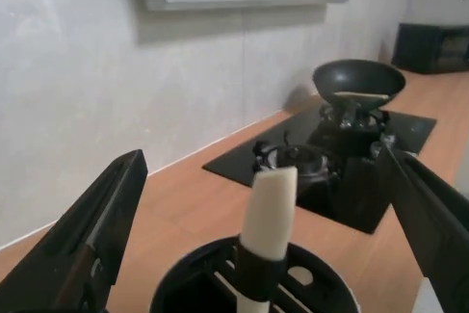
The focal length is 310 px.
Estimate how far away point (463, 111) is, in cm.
108.1
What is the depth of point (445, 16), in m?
1.610
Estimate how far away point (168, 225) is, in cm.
58.7
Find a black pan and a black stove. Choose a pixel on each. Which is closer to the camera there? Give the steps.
Black pan: at (357, 76), depth ~ 103.6 cm
Black stove: at (327, 143), depth ~ 82.3 cm
Compare the depths: 82.3 < 103.6
Answer: black stove
